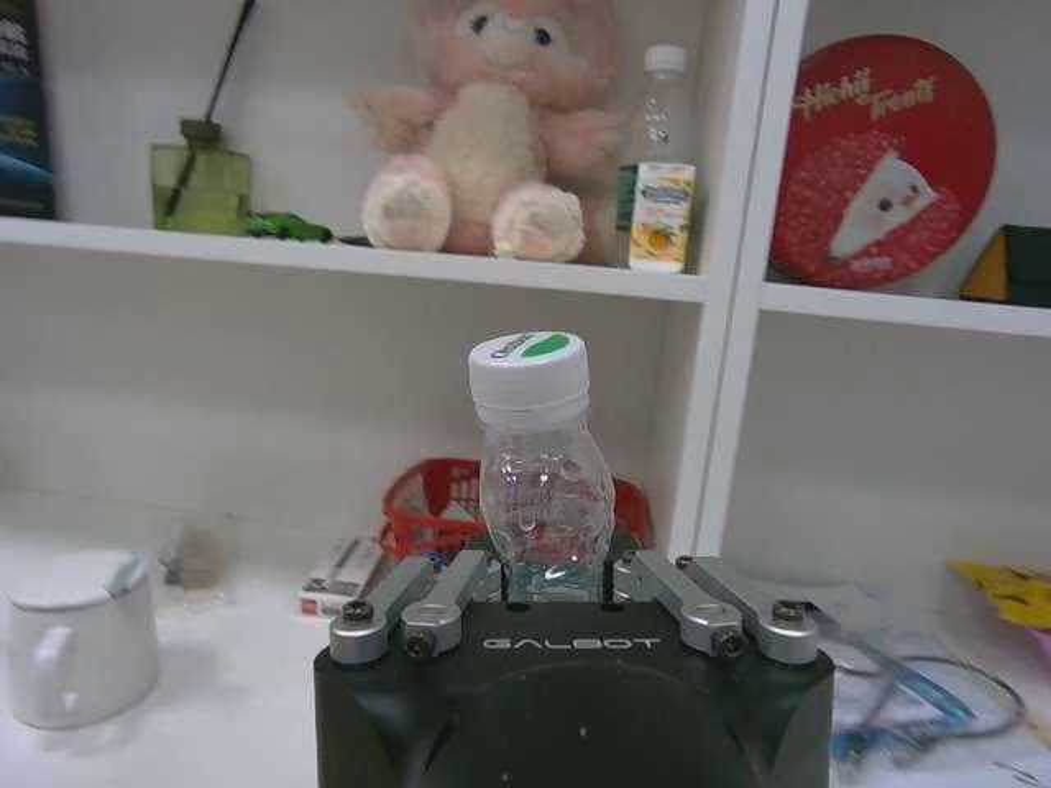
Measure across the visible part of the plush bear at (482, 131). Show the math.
Real size: about 21.1 cm
Edges: (375, 131), (618, 131)
Size in the image = 618 - 375 = 243 px
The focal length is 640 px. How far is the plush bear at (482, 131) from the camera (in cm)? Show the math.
Distance = focal length * real size / size in the image = 640 * 21.1 / 243 = 55.6 cm
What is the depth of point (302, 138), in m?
0.68
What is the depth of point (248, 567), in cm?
66.7
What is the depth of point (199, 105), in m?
0.68
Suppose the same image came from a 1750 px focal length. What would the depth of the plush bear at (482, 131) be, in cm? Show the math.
Distance = focal length * real size / size in the image = 1750 * 21.1 / 243 = 152.0 cm
